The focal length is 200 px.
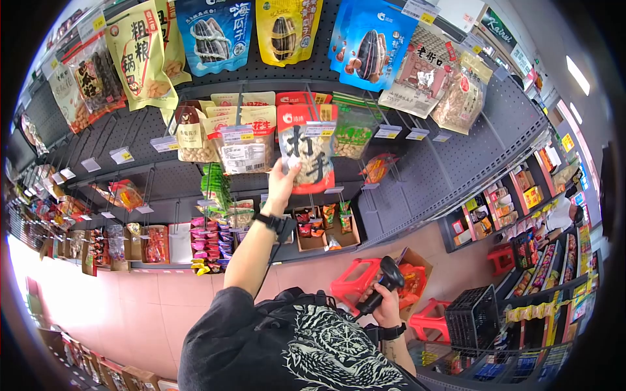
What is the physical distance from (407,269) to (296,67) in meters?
1.003

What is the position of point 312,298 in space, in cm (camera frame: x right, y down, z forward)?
(0.5, 32.7, 54.8)

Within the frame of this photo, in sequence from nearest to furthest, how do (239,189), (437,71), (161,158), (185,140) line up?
(437,71)
(185,140)
(161,158)
(239,189)

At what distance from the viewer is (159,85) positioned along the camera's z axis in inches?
10.37

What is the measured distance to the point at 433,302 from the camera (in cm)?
143.2

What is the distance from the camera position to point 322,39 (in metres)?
0.394

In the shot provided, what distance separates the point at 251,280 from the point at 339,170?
0.713 meters

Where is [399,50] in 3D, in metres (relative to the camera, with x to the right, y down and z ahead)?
(0.185, -0.292, 0.309)

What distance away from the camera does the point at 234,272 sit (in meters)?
0.398

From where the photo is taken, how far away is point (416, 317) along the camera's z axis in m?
1.385

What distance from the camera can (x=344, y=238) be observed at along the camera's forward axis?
1.480 m

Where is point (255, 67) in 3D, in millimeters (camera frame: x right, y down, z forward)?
(-141, -317, 427)

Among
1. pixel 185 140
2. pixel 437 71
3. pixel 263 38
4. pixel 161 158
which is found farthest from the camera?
pixel 161 158

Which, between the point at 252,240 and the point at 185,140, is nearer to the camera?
the point at 252,240

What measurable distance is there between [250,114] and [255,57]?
0.162m

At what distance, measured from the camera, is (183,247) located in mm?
1113

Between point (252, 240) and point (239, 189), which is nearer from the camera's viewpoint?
point (252, 240)

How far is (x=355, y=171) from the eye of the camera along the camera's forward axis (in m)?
1.017

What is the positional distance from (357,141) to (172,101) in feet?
1.797

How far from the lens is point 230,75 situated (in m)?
0.428

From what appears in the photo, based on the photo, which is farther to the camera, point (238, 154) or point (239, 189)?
point (239, 189)

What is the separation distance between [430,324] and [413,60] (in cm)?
179.9

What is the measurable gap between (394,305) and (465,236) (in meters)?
1.897
